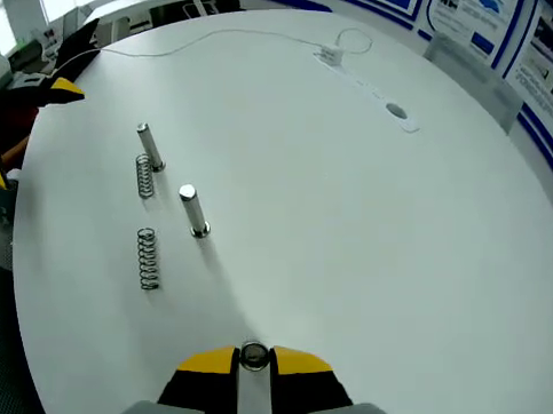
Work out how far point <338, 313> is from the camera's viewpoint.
0.175 m.
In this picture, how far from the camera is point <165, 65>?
0.366 m.
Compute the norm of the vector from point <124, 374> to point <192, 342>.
0.068 m.
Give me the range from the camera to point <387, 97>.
0.373 m.
